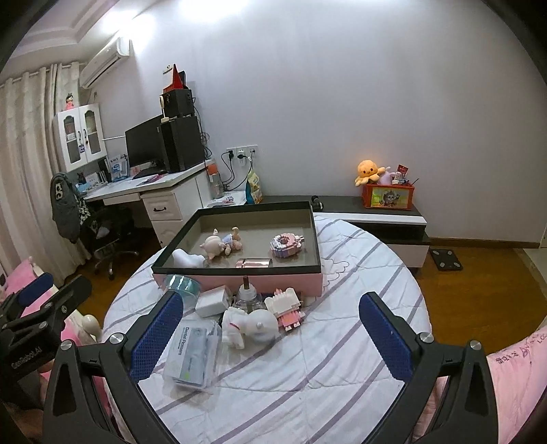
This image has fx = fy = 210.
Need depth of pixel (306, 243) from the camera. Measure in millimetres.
420 mm.
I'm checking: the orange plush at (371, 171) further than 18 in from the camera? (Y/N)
Y.
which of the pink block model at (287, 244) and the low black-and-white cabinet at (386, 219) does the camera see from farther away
The low black-and-white cabinet.
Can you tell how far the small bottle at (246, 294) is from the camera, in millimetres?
259 mm.
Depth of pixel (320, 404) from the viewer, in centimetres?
16.0 cm.
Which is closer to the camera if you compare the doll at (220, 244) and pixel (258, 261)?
Pixel (258, 261).
